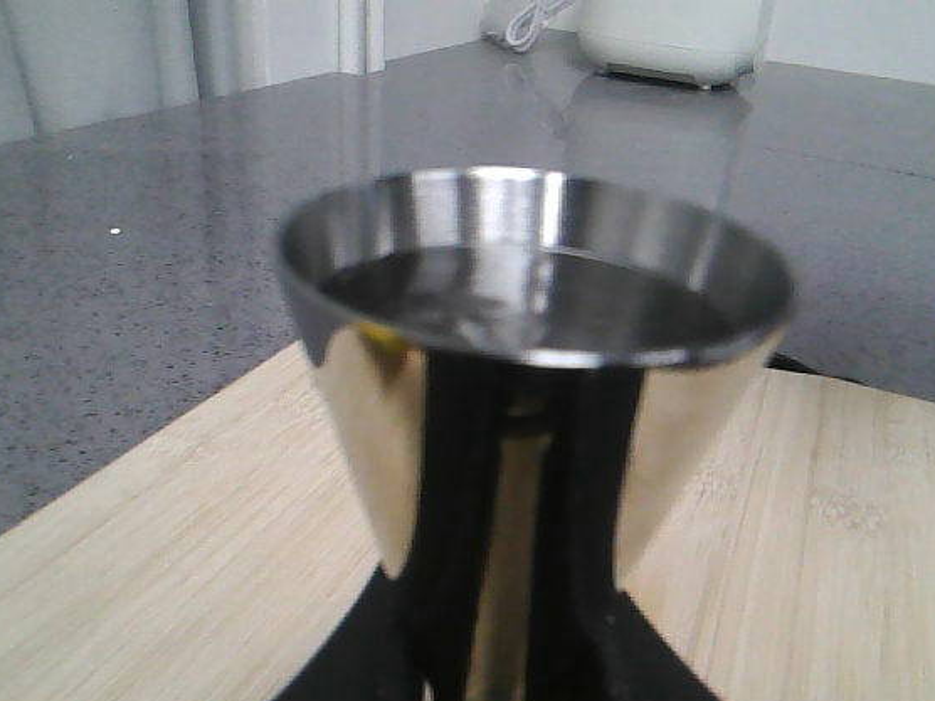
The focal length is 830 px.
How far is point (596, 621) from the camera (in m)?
0.080
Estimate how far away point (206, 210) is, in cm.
46.1
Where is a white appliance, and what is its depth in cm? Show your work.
Pixel: (671, 37)
Edges: (579, 44), (764, 44)
Size in pixels = 764 - 579 = 185 px
Physical size ~ 20.3 cm
Distance = focal length * physical size / size in pixels = 830 * 20.3 / 185 = 91.1 cm
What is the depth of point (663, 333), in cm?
9.5
